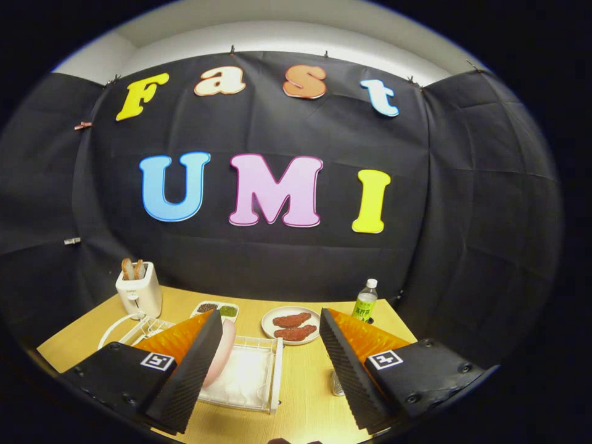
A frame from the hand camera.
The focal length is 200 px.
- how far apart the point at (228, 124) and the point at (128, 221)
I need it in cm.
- around 63.6 cm
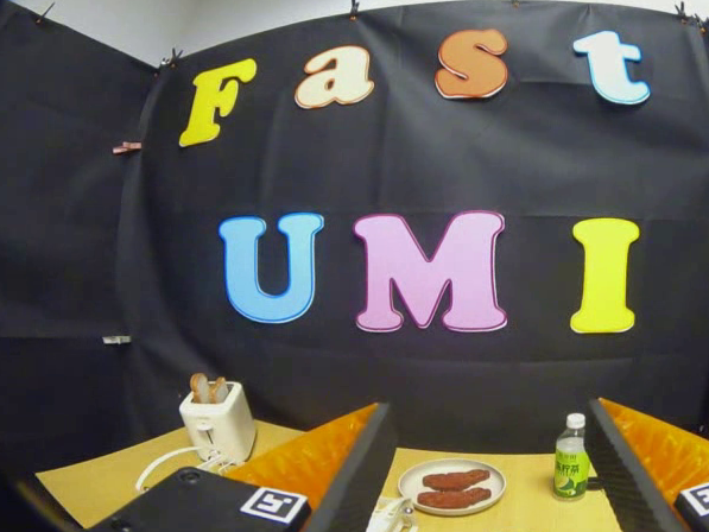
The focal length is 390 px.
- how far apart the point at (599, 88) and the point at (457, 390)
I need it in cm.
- around 93.1 cm
